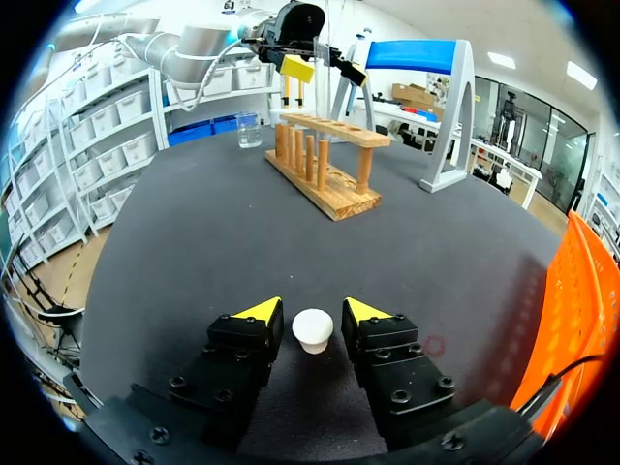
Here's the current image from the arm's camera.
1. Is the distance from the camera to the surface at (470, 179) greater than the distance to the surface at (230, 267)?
Yes
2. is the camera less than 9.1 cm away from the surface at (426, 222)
No
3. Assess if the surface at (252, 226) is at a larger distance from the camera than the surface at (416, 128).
No
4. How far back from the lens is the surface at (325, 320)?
10.1 cm
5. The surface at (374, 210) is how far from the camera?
23.2 cm
